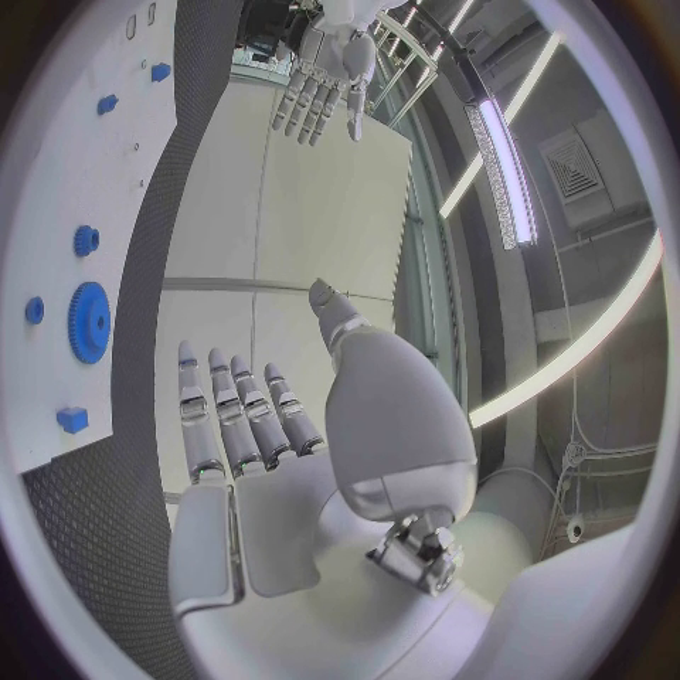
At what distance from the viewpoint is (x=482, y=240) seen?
176.8cm

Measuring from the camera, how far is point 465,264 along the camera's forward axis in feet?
6.209

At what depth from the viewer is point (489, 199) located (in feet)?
5.137

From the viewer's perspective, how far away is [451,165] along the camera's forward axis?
185.3cm

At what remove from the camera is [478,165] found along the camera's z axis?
101.5 cm

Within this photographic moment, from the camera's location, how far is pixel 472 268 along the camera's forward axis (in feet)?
6.262

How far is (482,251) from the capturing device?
1789 millimetres

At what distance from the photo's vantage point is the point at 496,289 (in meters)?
1.702

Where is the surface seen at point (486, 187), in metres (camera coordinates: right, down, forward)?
(1.778, -1.425, 1.557)

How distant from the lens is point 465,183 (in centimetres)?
114.4

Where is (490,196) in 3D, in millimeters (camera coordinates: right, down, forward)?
(1796, -1323, 1536)

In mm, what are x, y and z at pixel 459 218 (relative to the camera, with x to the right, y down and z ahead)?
(1595, -1235, 1962)
